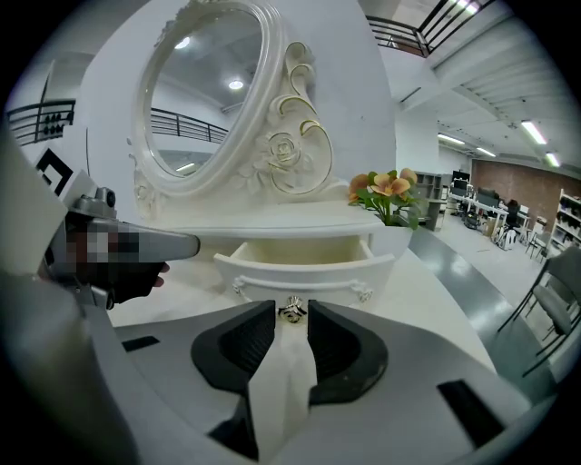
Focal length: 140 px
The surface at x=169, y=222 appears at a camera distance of 25.2 centimeters.
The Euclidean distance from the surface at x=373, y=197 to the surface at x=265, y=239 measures 15.8 centimeters.
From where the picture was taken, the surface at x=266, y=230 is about 14.6 centimeters away.
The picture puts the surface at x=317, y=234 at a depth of 13.5 centimeters.
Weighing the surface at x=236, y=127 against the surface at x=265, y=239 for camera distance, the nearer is the surface at x=265, y=239.
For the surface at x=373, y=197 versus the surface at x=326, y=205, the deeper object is the surface at x=326, y=205.
